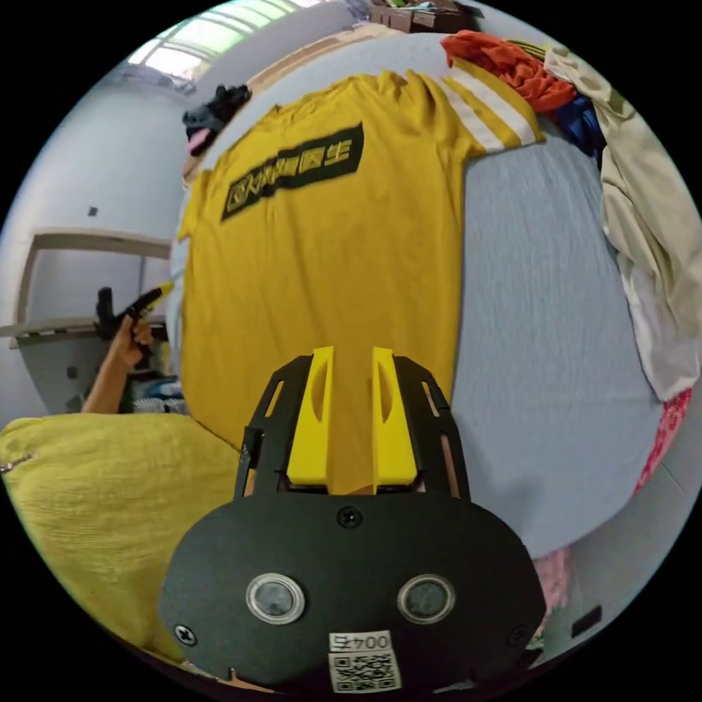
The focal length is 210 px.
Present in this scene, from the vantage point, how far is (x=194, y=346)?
398 millimetres

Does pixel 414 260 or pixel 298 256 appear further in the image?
pixel 298 256

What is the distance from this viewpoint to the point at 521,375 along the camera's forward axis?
16.8cm

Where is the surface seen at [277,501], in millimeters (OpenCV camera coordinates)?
(-20, 41, 46)

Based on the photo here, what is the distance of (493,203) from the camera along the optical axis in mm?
163

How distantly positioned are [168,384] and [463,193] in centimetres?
209.4

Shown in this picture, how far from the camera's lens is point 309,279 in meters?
0.260

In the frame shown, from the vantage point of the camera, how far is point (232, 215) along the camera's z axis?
1.085 ft

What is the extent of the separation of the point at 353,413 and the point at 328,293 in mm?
149

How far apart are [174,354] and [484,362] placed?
27.31 inches

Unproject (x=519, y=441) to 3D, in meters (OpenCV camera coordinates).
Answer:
(0.184, 0.097, 0.169)

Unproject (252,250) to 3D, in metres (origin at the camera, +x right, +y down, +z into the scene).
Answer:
(-0.165, -0.170, 0.305)

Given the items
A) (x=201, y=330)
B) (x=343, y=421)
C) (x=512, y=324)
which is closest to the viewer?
(x=512, y=324)

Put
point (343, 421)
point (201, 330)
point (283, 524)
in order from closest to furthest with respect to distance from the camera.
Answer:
point (283, 524)
point (343, 421)
point (201, 330)

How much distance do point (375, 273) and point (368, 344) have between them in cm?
8.0

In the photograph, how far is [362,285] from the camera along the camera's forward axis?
0.760 ft

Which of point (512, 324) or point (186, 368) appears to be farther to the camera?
point (186, 368)

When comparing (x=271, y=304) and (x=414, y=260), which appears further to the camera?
(x=271, y=304)

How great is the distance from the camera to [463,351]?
194 millimetres

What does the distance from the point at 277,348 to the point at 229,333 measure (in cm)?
12.6

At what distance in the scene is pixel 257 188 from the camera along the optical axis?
30.2 cm

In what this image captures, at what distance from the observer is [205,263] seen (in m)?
0.369

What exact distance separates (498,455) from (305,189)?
17.14 inches
